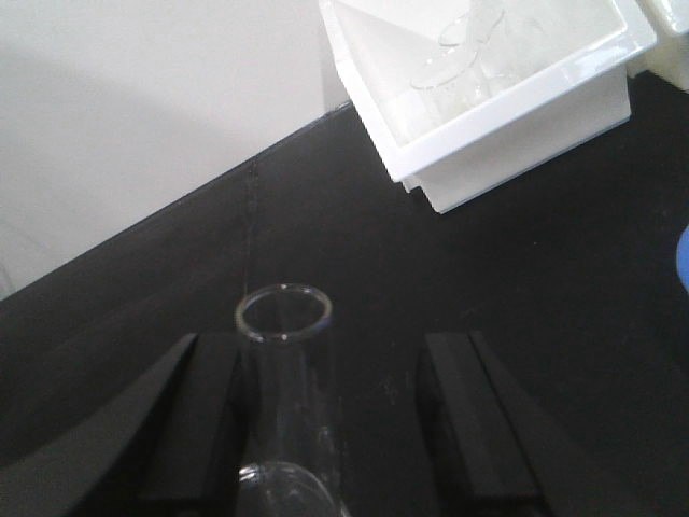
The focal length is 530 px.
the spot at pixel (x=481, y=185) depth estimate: 13.3 inches
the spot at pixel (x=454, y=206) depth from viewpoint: 13.7 inches
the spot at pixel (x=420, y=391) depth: 4.2 inches
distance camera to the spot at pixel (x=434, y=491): 9.0 inches
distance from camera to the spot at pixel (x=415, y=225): 14.5 inches
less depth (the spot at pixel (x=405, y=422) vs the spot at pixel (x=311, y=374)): the spot at pixel (x=311, y=374)
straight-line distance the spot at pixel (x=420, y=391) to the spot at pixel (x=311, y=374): 0.9 inches
